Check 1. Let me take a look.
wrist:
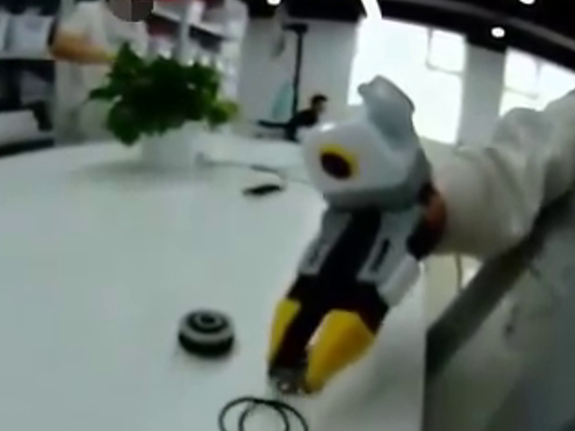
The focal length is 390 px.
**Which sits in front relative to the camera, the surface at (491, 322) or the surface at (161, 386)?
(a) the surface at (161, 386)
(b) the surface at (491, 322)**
a

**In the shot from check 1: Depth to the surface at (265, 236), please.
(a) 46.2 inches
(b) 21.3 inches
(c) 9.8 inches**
b

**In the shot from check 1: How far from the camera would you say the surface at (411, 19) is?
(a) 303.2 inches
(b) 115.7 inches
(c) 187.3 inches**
c

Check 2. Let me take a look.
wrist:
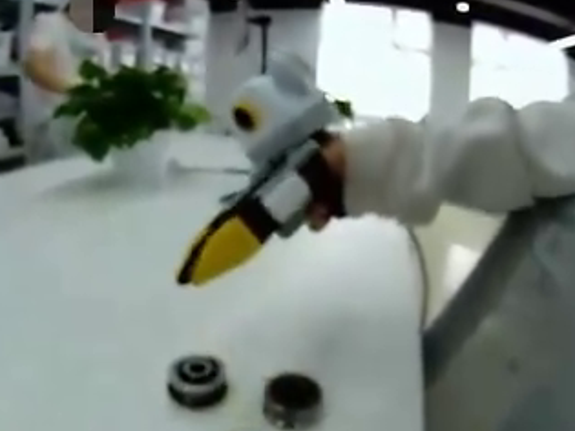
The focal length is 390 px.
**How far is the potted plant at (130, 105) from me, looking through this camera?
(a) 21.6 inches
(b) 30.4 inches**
b

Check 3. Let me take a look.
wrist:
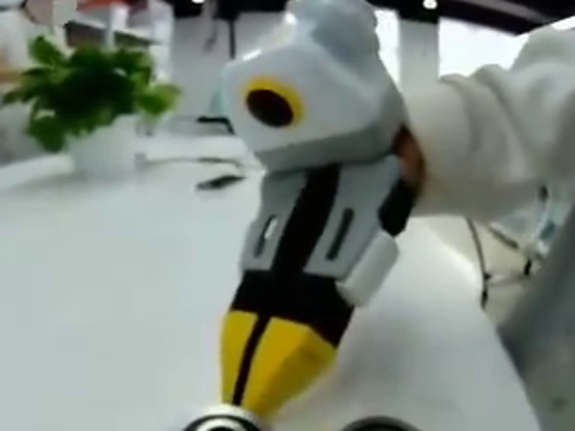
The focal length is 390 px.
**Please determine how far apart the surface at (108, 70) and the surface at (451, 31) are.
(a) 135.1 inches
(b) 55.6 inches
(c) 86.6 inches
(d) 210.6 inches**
d

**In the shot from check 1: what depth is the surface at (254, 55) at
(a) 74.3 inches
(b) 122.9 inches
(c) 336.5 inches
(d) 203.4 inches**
d

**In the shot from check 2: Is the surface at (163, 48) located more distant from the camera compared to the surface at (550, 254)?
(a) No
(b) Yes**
b

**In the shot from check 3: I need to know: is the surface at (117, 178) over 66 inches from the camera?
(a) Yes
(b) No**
b

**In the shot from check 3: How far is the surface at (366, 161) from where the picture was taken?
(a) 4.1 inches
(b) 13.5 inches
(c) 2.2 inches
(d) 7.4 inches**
d

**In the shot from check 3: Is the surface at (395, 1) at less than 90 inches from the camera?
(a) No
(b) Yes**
a

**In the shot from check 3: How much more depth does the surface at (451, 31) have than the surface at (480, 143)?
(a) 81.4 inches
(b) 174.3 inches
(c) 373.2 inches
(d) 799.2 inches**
b

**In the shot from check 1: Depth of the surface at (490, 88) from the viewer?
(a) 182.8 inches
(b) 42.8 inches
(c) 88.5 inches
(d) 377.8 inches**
a

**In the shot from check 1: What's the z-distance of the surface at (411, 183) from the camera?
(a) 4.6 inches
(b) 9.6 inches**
b

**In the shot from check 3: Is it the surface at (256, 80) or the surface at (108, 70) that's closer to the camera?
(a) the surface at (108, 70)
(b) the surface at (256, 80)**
b

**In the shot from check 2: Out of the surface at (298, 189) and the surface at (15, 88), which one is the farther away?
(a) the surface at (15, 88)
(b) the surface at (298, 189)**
a

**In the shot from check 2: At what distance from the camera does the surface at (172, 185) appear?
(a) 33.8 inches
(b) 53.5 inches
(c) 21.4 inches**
a

